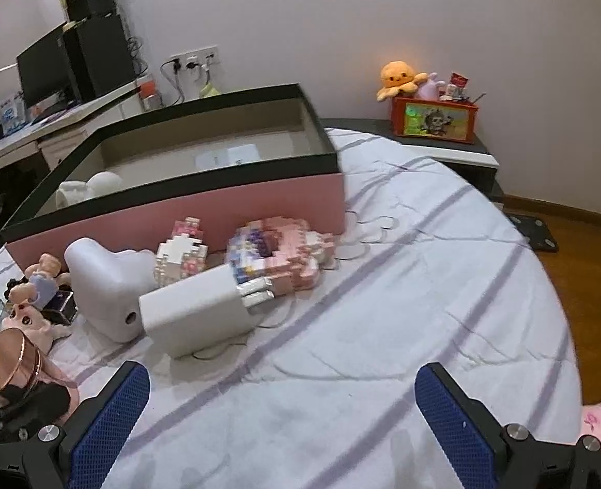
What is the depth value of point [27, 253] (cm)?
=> It's roughly 19.3 centimetres from the lens.
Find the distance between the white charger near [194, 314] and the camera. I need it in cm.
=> Roughly 13.7 centimetres.
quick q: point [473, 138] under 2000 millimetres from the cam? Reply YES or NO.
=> YES
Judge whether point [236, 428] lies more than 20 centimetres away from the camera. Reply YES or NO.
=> NO
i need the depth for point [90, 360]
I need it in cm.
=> Maybe 15.0 centimetres.
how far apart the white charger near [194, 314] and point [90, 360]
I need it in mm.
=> Approximately 86 millimetres.
